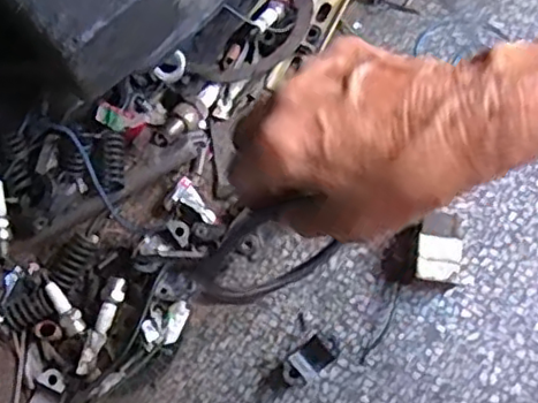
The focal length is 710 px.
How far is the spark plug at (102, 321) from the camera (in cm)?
45.8
